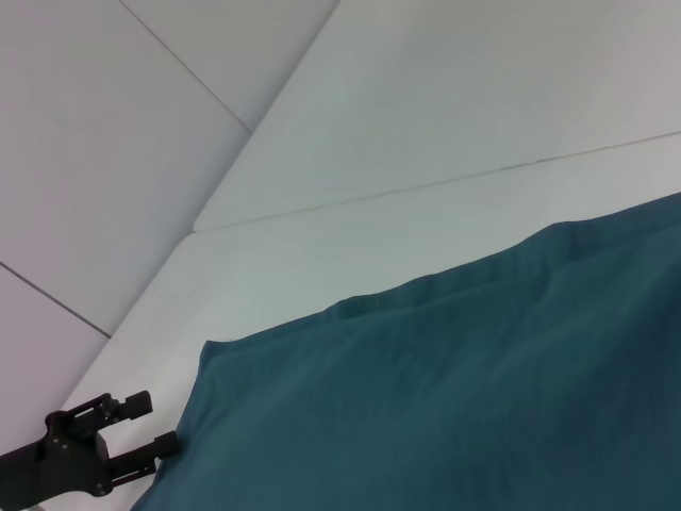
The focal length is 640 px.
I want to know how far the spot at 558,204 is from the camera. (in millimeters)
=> Around 435 millimeters.
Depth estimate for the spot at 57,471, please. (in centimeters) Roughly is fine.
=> Around 52 centimeters.
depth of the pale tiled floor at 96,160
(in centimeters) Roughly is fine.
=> Around 89 centimeters.
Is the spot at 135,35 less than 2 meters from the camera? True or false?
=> True.
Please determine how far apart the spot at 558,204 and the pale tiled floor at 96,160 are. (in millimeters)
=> Around 673 millimeters.
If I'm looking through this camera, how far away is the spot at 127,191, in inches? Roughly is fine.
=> Around 36 inches.
